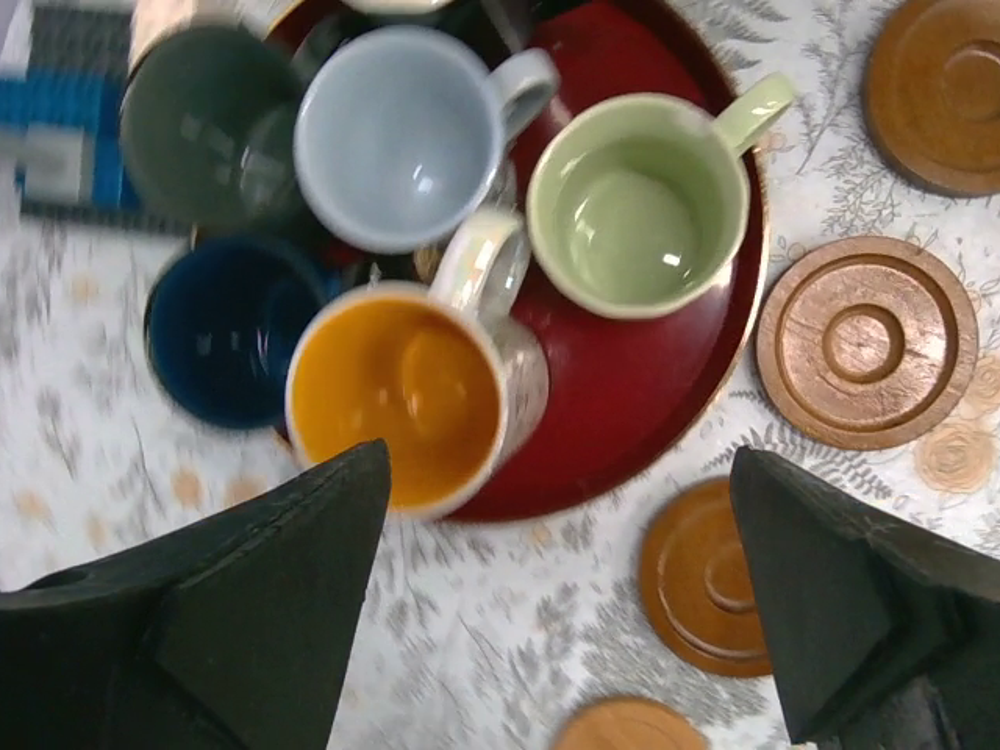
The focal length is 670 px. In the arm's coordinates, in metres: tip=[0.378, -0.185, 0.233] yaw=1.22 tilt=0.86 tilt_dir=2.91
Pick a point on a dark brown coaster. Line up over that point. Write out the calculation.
Dark brown coaster: at (697, 600)
Spot straight below the gripper: (618, 408)
Gap right in the picture ≈ 0.043 m
Gap up in the picture ≈ -0.103 m
Picture right, in the arm's axes = (cos(yaw), sin(yaw)) = (cos(1.22), sin(1.22)) = (0.344, 0.939)
Picture up, in the arm's axes = (-sin(yaw), cos(yaw)) = (-0.939, 0.344)
Move = gap right × picture right + gap up × picture up = 0.043 × (0.344, 0.939) + (-0.103) × (-0.939, 0.344) = (0.112, 0.005) m
Target = tip + move = (0.378, -0.185) + (0.112, 0.005) = (0.490, -0.180) m
Length of the move = √(0.112² + 0.005²) = 0.112 m
Already lined up (within 0.02 m)? 0.112 ≥ 0.02, so no
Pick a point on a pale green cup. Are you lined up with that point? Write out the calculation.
Pale green cup: at (638, 196)
Spot straight below the gripper: (618, 408)
Gap right in the picture ≈ 0.010 m
Gap up in the picture ≈ 0.111 m
Picture right, in the arm's axes = (cos(yaw), sin(yaw)) = (cos(1.22), sin(1.22)) = (0.344, 0.939)
Picture up, in the arm's axes = (-sin(yaw), cos(yaw)) = (-0.939, 0.344)
Move = gap right × picture right + gap up × picture up = 0.010 × (0.344, 0.939) + 0.111 × (-0.939, 0.344) = (-0.101, 0.048) m
Target = tip + move = (0.378, -0.185) + (-0.101, 0.048) = (0.277, -0.137) m
Length of the move = √((-0.101)² + 0.048²) = 0.112 m
Lined up (within 0.02 m)? 0.112 ≥ 0.02, so no
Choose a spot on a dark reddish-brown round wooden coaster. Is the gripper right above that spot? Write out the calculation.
Dark reddish-brown round wooden coaster: at (988, 66)
Spot straight below the gripper: (618, 408)
Gap right in the picture ≈ 0.183 m
Gap up in the picture ≈ 0.172 m
Picture right, in the arm's axes = (cos(yaw), sin(yaw)) = (cos(1.22), sin(1.22)) = (0.344, 0.939)
Picture up, in the arm's axes = (-sin(yaw), cos(yaw)) = (-0.939, 0.344)
Move = gap right × picture right + gap up × picture up = 0.183 × (0.344, 0.939) + 0.172 × (-0.939, 0.344) = (-0.099, 0.231) m
Target = tip + move = (0.378, -0.185) + (-0.099, 0.231) = (0.279, 0.046) m
Length of the move = √((-0.099)² + 0.231²) = 0.251 m
Lined up (within 0.02 m)? 0.251 ≥ 0.02, so no
